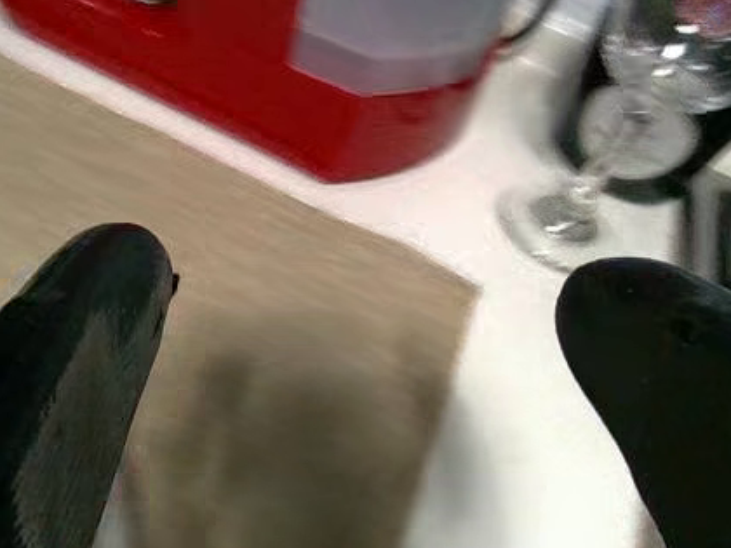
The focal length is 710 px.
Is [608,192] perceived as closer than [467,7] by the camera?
No

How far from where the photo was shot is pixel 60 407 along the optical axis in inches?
2.58

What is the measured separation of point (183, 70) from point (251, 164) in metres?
0.052

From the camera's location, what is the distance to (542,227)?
0.338m

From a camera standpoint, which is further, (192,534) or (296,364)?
(296,364)

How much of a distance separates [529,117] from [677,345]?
0.342 metres

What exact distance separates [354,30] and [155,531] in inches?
7.29

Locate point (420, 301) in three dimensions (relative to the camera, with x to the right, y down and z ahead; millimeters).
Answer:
(22, 11, 296)

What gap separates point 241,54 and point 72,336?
241 millimetres

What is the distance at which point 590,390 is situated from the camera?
101 mm

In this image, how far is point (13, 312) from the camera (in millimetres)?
72

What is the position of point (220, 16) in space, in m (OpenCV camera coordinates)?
(-0.060, -0.106, 0.279)

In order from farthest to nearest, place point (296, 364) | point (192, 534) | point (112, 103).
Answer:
1. point (112, 103)
2. point (296, 364)
3. point (192, 534)

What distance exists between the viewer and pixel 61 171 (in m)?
0.284

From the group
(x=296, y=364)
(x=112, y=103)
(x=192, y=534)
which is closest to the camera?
(x=192, y=534)

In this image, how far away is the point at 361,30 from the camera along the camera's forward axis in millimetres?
262

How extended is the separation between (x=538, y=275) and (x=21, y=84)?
0.837ft

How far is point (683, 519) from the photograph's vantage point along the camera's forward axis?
0.083 m

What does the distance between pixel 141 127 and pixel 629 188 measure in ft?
0.805

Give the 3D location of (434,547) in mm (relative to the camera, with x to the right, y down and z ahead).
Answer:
(21, 84, 228)

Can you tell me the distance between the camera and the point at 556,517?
9.74 inches

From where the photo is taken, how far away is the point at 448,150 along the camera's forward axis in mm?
372

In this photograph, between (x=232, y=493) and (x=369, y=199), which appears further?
(x=369, y=199)
